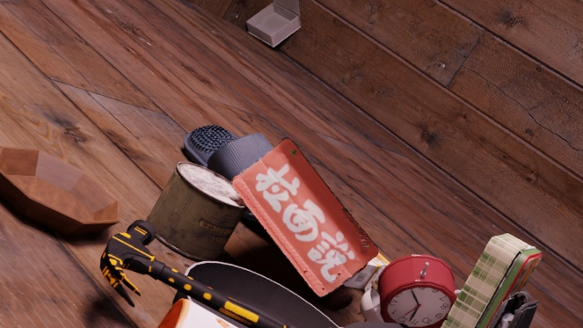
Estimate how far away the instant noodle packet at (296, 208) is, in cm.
95.6
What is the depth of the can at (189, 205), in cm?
88.2
